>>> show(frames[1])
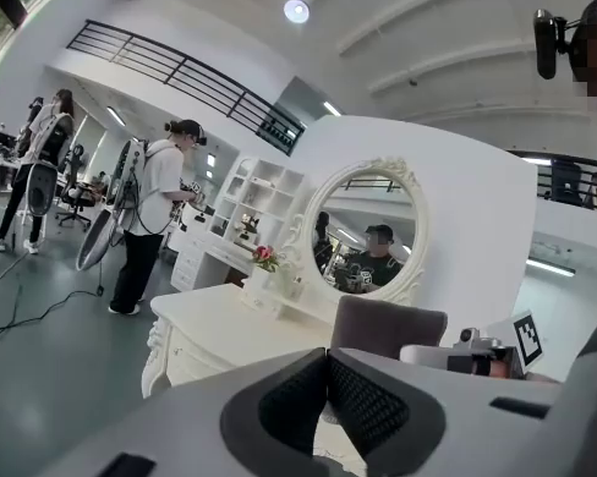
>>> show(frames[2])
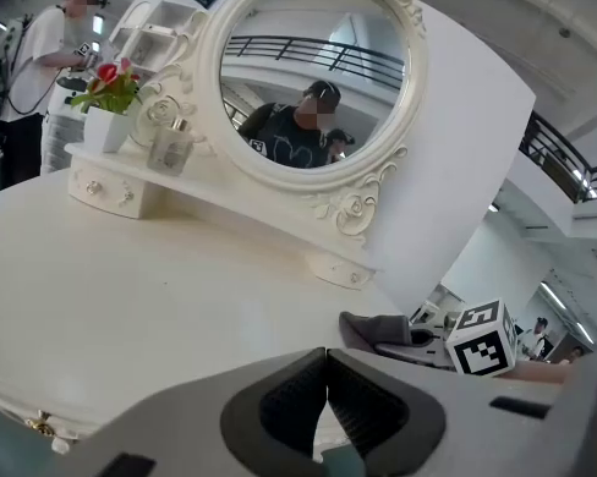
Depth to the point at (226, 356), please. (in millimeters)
168 millimetres

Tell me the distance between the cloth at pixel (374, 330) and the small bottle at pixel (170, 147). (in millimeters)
441 millimetres

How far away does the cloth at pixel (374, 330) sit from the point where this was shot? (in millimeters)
250 millimetres

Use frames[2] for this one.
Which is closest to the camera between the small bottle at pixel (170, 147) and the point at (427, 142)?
The small bottle at pixel (170, 147)

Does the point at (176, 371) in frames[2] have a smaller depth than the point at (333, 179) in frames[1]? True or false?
True

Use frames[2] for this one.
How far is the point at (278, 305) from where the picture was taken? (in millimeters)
283 millimetres

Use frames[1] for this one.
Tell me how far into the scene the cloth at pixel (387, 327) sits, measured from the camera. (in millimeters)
165 millimetres

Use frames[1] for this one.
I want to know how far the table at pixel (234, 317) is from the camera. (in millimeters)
564 millimetres

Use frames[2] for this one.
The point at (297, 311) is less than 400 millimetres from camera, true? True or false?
True

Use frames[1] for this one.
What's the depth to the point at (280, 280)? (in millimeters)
750 millimetres

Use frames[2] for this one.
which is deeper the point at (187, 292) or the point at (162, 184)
The point at (162, 184)

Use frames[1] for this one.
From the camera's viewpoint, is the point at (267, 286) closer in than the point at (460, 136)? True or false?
True

